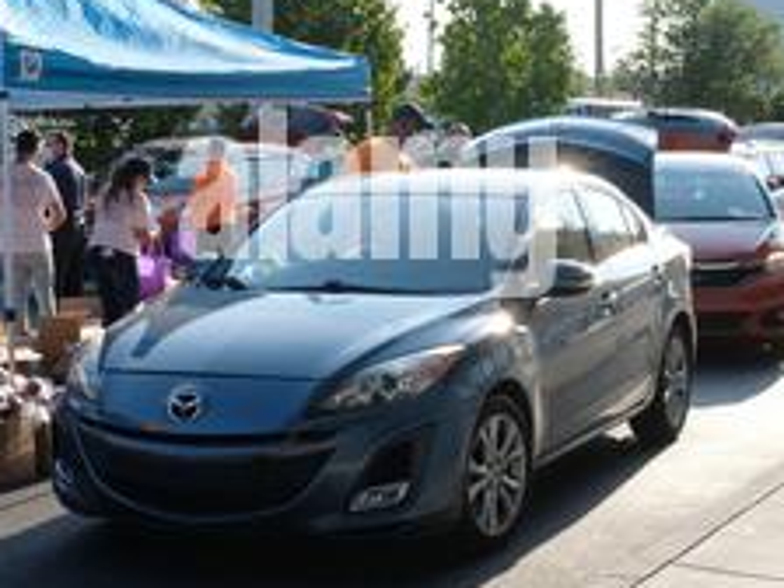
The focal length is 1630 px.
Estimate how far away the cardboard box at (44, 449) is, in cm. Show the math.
Edges: (43, 422), (44, 478)
True span ≈ 27.8 cm
Apparent span = √((44 − 43)² + (478 − 422)²) = 56 px
Depth = focal length × true span / apparent span = 1630 × 27.8 / 56 = 809.2 cm
